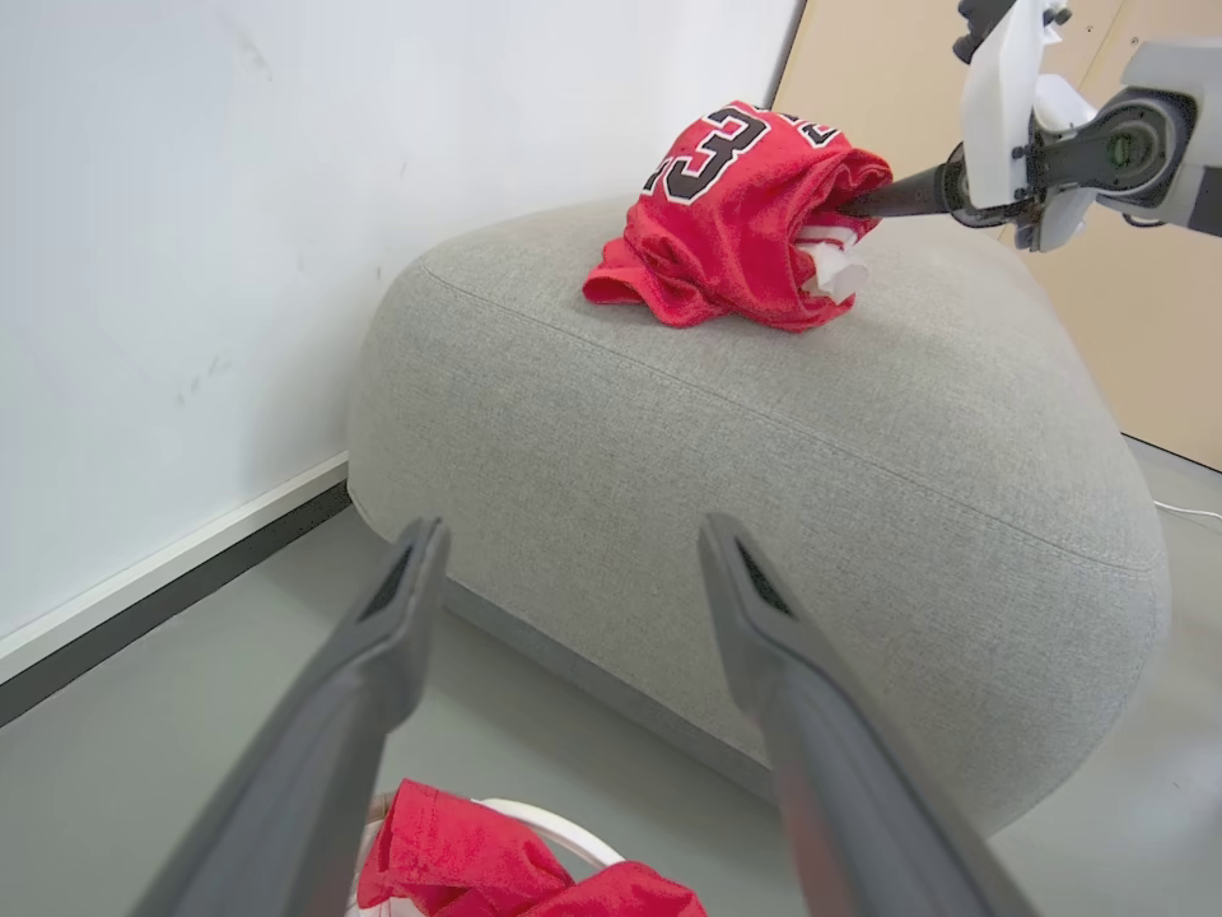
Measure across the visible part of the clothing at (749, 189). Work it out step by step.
True size ≈ 13.7 cm
Edge pixels: (711, 318), (773, 112)
Size in the image = √((773 − 711)² + (318 − 112)²) = 215 px
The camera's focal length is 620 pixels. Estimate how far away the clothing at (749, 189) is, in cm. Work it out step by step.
Distance from the camera = focal length × true size ÷ size in the image = 620 × 13.7 ÷ 215 = 39.5 cm
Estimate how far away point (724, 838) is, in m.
0.483
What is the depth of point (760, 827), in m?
0.497
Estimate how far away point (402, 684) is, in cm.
8.4
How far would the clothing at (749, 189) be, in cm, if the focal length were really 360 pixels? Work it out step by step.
Distance from the camera = focal length × true size ÷ size in the image = 360 × 13.7 ÷ 215 = 22.9 cm
